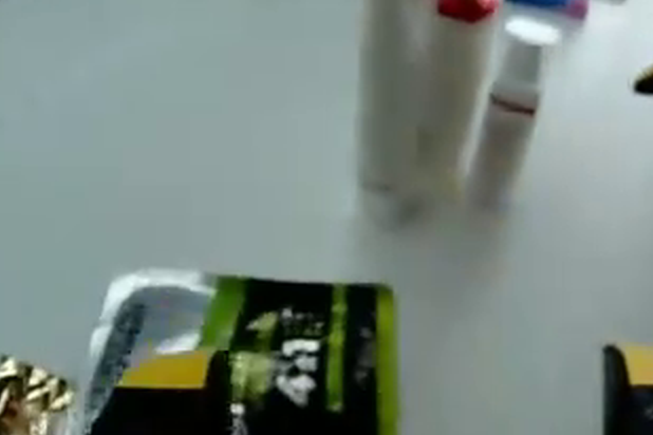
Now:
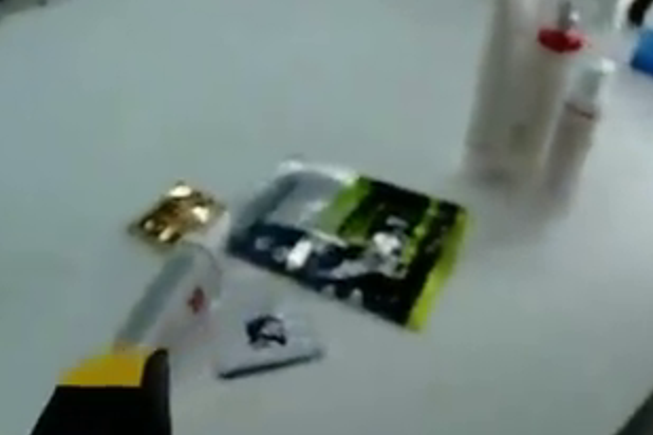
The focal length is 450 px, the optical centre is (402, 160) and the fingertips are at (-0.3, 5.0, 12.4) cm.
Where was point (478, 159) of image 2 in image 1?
[382, 204]
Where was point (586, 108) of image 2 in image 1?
[522, 100]
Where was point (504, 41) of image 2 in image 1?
[391, 15]
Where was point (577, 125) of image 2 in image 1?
[512, 124]
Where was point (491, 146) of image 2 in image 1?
[397, 182]
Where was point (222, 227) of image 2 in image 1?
[72, 421]
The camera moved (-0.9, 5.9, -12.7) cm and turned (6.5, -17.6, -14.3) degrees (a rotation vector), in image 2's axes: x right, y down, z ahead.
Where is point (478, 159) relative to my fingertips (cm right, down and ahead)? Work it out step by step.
Same point in image 1: (382, 204)
Lens distortion: small
Corrected for the turn = (382, 204) rotated by (-6.5, 17.6, 14.3) degrees = (505, 270)
Parallax in y = 270 - 159 = 111 px
Pixels from centre = 270 - 160 = 110 px
Depth = (focal length * move down - pixels from centre * move ahead) / parallax = (450 * 5.9 - 110 * (-12.7)) / 111 = (2655 - (-1397)) / 111 = 4052 / 111 = 36.5 cm
Right of the camera = (x - centre x) * depth / focal length = (478 - 402) * 36.5 / 450 = 6.2 cm
Down from the camera = (y - centre y) * depth / focal length = (159 - 160) * 36.5 / 450 = -0.1 cm
From the fingertips = (right, down, depth) - fingertips = (6.2, -0.1, 36.5) - (-0.3, 5.0, 12.4) = (6.5, -5.1, 24.1) cm
Between the fingers? no
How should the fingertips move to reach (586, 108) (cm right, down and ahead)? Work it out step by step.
Same point in image 1: (522, 100)
Lens distortion: too large to triangulate
Estimated depth: about 33.0 cm
Right of the camera: about 14.4 cm
Down from the camera: about -4.1 cm
From the fingertips = (right, down, depth) - fingertips = (14.4, -4.1, 33.0) - (-0.3, 5.0, 12.4) = (14.7, -9.1, 20.6) cm
Between the fingers? no
